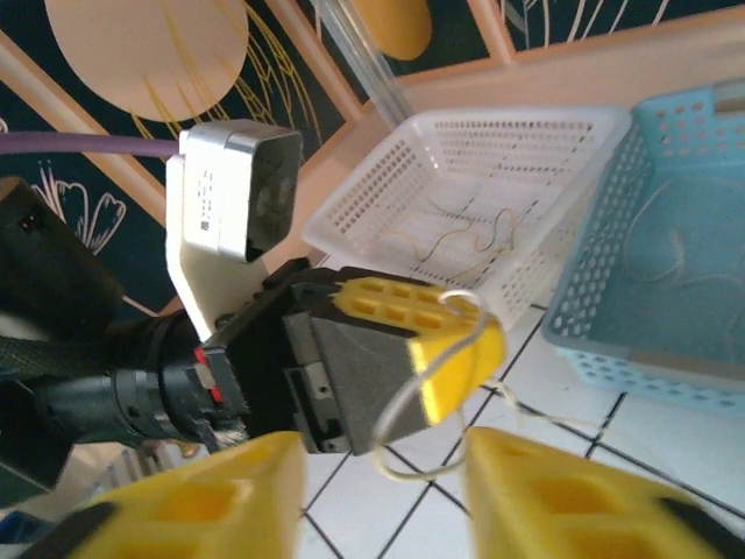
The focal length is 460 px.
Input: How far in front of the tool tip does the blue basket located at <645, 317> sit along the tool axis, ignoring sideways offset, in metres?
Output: 0.271
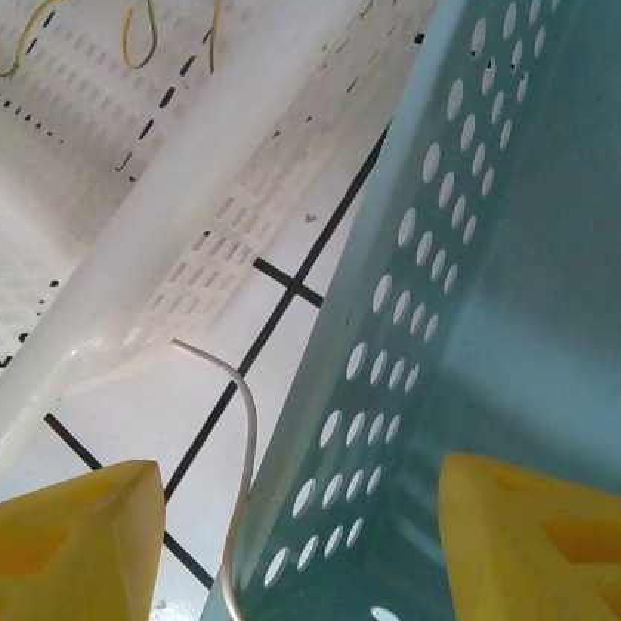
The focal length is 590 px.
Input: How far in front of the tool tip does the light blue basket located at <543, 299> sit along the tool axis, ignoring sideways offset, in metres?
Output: 0.081
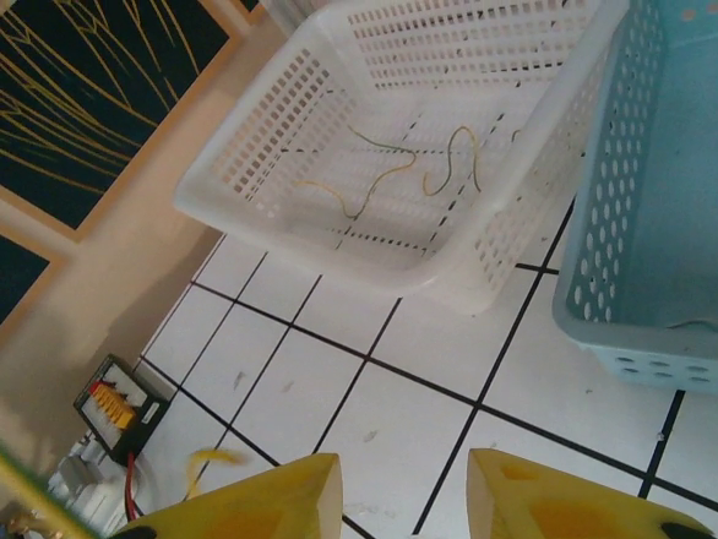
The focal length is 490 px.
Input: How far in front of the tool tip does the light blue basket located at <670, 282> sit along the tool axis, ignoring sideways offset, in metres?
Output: 0.176
